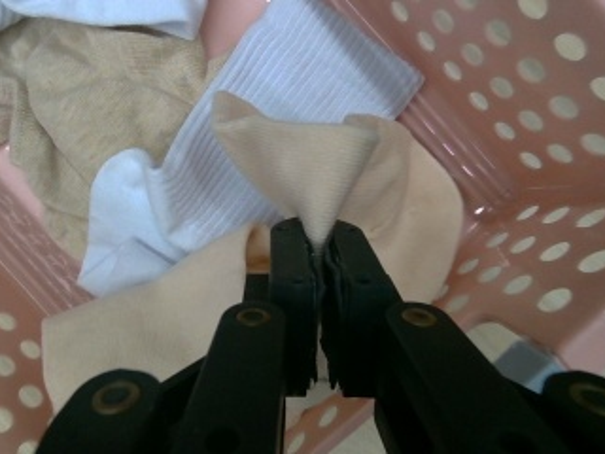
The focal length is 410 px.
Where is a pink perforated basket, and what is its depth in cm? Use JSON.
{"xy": [537, 114], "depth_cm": 13.3}
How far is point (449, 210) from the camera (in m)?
0.16
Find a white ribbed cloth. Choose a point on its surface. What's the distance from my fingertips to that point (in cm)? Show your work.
Where the fingertips would meet: pixel (309, 250), depth: about 11.2 cm
White ribbed cloth: pixel (307, 69), depth: about 16.3 cm
Ahead = object depth - fingertip depth = 16.3 - 11.2 = 5.1 cm
Right of the fingertips: about 0.3 cm
Down from the fingertips: about -6.9 cm
Straight-line distance = sqrt(ahead^2 + right^2 + down^2) = sqrt(5.1^2 + 0.3^2 + (-6.9)^2) = 8.6 cm
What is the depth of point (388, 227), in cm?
16.2
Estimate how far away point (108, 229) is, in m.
0.16
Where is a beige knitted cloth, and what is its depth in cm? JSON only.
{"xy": [76, 91], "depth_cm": 15.6}
